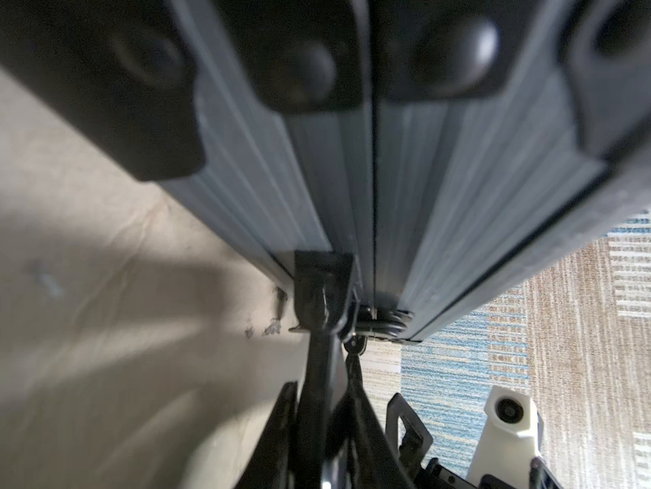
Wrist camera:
Identify whichever of the point at (x=644, y=404) and the point at (x=268, y=437) lies farther from the camera.
A. the point at (x=268, y=437) B. the point at (x=644, y=404)
=> B
Identify whichever of the point at (x=261, y=332) and the point at (x=627, y=254) lies farther from the camera.
A. the point at (x=261, y=332) B. the point at (x=627, y=254)
=> B
Identify whichever of the point at (x=567, y=278) and the point at (x=84, y=158) lies farther from the camera.
A. the point at (x=84, y=158) B. the point at (x=567, y=278)
=> B
